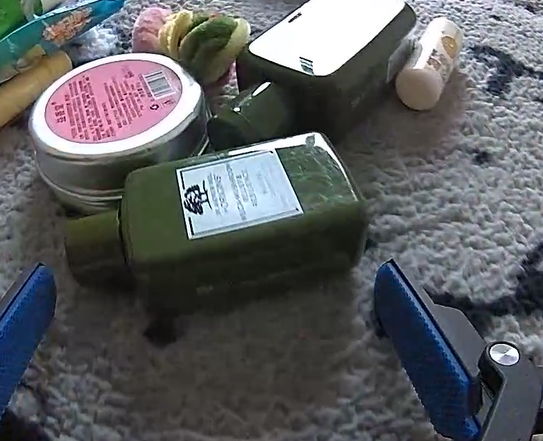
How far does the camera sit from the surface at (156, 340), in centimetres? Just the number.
11.3
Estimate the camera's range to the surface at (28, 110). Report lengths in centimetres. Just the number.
17.1
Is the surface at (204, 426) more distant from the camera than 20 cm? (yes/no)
no
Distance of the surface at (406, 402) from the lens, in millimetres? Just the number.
106
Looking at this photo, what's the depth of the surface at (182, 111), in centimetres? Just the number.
13.5
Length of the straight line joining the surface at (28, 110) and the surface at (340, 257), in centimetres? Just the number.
15.5
